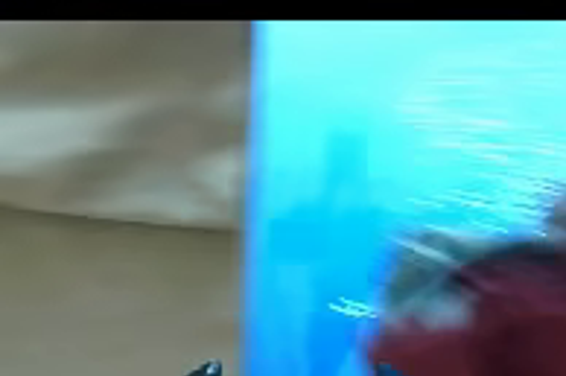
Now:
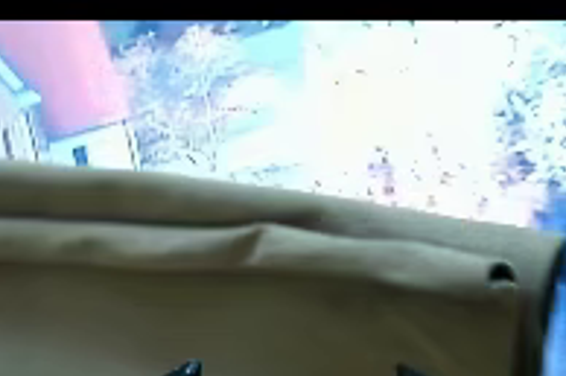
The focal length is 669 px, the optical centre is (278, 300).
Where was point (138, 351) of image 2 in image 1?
out of view
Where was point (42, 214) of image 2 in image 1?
out of view
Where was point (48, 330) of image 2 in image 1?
out of view
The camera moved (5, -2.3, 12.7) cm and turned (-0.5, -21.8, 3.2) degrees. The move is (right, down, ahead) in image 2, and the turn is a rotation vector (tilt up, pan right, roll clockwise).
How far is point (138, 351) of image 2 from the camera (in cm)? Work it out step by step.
Match in image 1: out of view, so can't triangulate
Estimated depth ≈ 29.6 cm
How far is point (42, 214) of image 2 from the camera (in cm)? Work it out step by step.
Match in image 1: out of view, so can't triangulate
Estimated depth ≈ 30.4 cm
